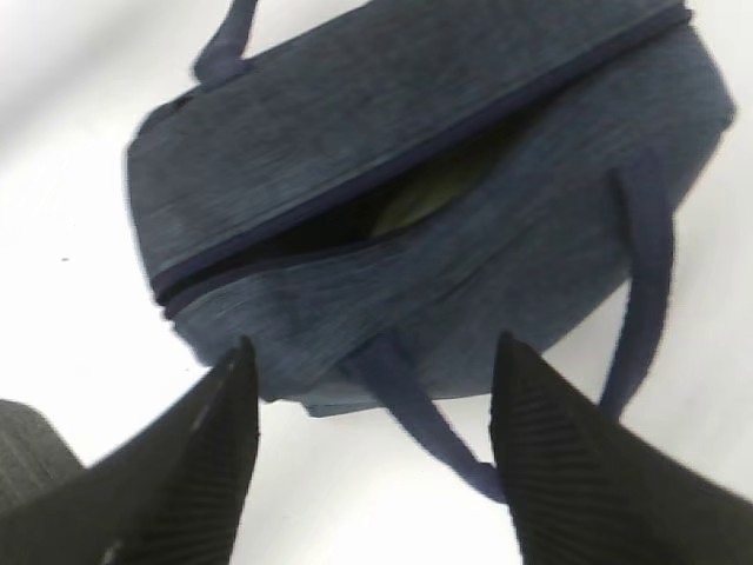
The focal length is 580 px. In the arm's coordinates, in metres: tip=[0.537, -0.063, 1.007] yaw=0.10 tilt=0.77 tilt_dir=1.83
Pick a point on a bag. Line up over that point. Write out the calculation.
Bag: pixel (354, 153)
Where the gripper would land: (403, 409)
Gap right in the image ≈ -0.012 m
Gap up in the image ≈ 0.083 m
Image right, in the arm's axes = (cos(yaw), sin(yaw)) = (cos(0.10), sin(0.10)) = (0.995, 0.100)
Image up, in the arm's axes = (-sin(yaw), cos(yaw)) = (-0.100, 0.995)
Move = gap right × image right + gap up × image up = -0.012 × (0.995, 0.100) + 0.083 × (-0.100, 0.995) = (-0.020, 0.081) m
Target = tip + move = (0.537, -0.063) + (-0.020, 0.081) = (0.517, 0.018) m
Distance to move = √((-0.020)² + 0.081²) = 0.083 m
Lined up before moving (within 0.02 m)? 0.083 ≥ 0.02, so no
